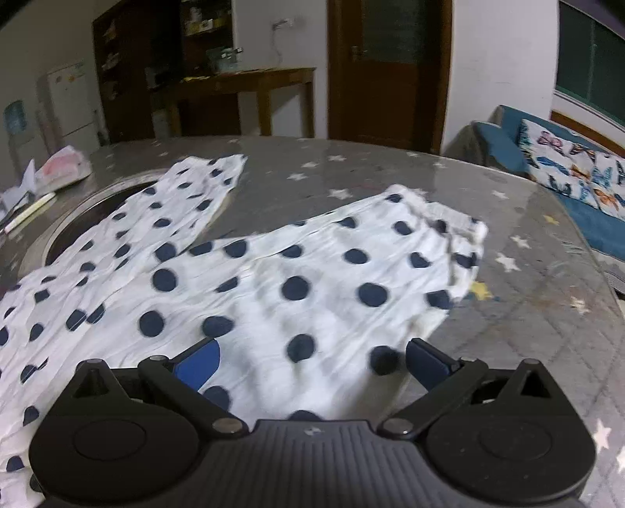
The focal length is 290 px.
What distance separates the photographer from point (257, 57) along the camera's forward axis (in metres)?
1.839

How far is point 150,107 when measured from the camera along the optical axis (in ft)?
9.373

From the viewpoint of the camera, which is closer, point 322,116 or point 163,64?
point 322,116

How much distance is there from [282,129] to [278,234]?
7.475 feet

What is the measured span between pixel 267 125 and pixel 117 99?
112.87 inches

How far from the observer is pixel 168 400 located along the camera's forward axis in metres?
0.062

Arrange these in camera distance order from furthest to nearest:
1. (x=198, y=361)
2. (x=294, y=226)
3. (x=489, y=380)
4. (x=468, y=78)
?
1. (x=468, y=78)
2. (x=294, y=226)
3. (x=198, y=361)
4. (x=489, y=380)

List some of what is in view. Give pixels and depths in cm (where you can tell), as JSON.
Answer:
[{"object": "butterfly cushion", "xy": [578, 176]}, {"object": "grey star-patterned table", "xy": [391, 172], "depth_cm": 37.7}]

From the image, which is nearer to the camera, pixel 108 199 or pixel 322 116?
pixel 108 199

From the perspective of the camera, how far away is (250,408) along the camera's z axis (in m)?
0.136

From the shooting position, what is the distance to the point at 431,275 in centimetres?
21.0

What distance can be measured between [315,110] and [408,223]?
2119 mm

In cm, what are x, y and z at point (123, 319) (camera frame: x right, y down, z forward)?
(-13.6, 3.6, 17.5)

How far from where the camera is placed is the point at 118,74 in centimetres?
237.3

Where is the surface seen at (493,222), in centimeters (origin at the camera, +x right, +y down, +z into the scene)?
(20.8, -5.5, 28.2)

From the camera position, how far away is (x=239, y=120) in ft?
7.444

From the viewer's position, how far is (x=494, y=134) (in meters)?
1.200

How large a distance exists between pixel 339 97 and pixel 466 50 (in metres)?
1.023
